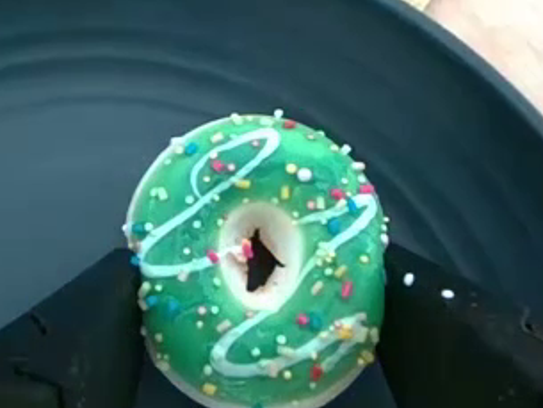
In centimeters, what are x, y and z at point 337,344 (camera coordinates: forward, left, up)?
(8.9, -0.9, -2.1)

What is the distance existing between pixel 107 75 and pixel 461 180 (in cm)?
7.3

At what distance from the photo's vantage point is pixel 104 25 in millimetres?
112

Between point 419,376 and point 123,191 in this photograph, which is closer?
point 419,376

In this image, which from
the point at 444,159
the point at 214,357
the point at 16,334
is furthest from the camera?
the point at 444,159

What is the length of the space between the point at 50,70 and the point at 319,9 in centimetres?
5.6

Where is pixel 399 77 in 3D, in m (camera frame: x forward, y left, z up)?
(0.112, -0.024, 0.024)

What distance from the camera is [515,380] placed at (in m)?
0.068

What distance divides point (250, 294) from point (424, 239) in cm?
4.3

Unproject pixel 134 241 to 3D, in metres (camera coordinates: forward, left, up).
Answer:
(0.093, 0.022, -0.006)

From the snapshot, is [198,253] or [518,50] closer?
[198,253]

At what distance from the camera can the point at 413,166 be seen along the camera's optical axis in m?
0.116

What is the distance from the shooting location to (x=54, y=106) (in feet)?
0.377

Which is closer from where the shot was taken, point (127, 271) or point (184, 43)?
point (127, 271)

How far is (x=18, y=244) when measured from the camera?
0.111 meters

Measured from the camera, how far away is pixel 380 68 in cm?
11.3

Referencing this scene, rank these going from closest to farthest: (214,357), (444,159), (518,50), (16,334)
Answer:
1. (16,334)
2. (214,357)
3. (444,159)
4. (518,50)

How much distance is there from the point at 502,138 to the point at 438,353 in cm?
4.7

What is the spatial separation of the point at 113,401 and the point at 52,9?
0.247 feet

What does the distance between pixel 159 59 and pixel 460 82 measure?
0.192 feet

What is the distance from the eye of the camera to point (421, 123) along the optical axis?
114mm

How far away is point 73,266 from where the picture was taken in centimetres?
11.2

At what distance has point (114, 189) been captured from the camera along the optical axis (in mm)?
116
